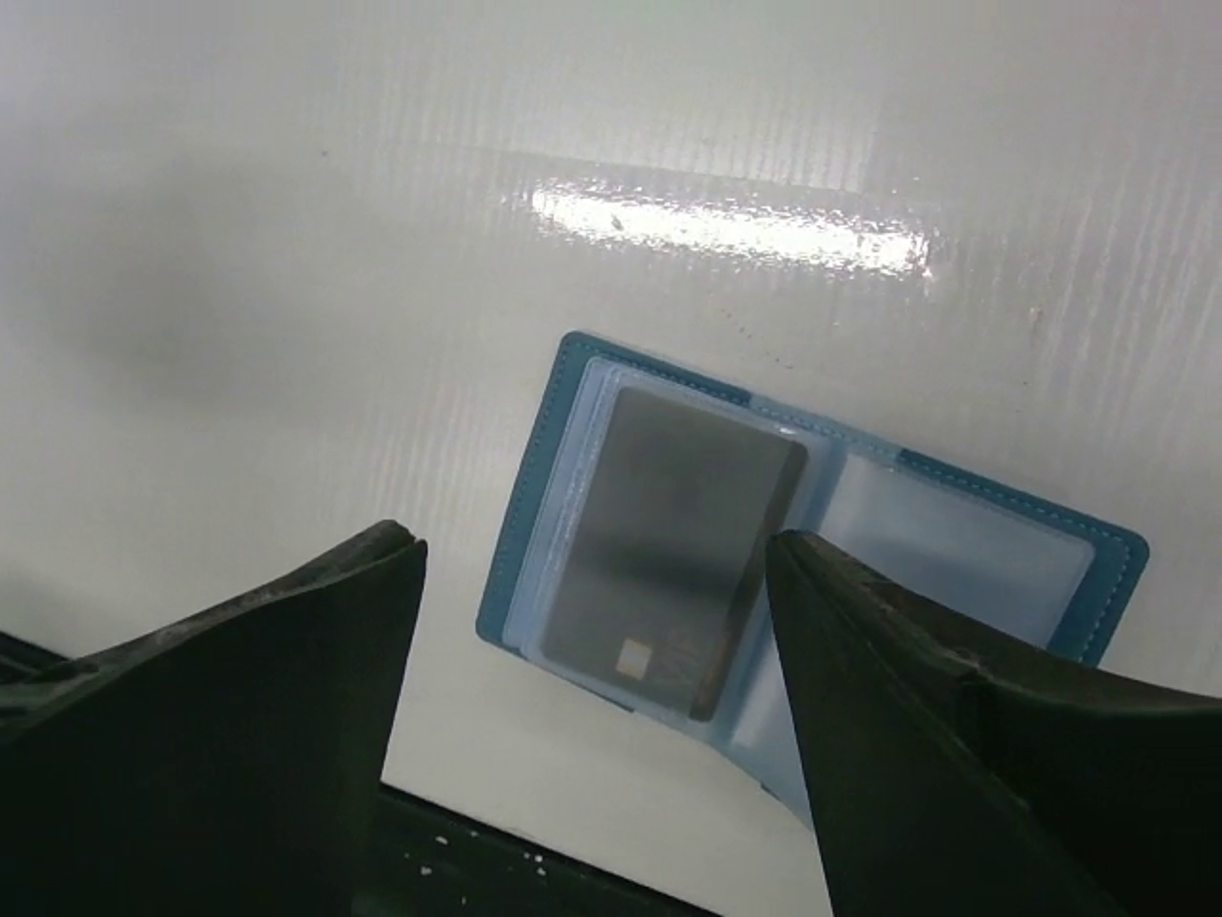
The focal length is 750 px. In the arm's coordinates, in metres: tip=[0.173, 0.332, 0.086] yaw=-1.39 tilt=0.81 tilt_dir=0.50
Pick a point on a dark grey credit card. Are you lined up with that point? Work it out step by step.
Dark grey credit card: pixel (694, 486)
Spot straight below the gripper: (671, 493)
Offset right in the image ≈ 0.006 m
Offset up in the image ≈ 0.002 m
Image right, in the arm's axes = (cos(yaw), sin(yaw)) = (cos(-1.39), sin(-1.39)) = (0.180, -0.984)
Image up, in the arm's axes = (-sin(yaw), cos(yaw)) = (0.984, 0.180)
Move = offset right × image right + offset up × image up = 0.006 × (0.180, -0.984) + 0.002 × (0.984, 0.180) = (0.003, -0.006) m
New position = tip + move = (0.173, 0.332) + (0.003, -0.006) = (0.176, 0.326) m
Length of the move = √(0.003² + (-0.006)²) = 0.007 m
Lined up (within 0.02 m)? 0.007 < 0.02, so yes
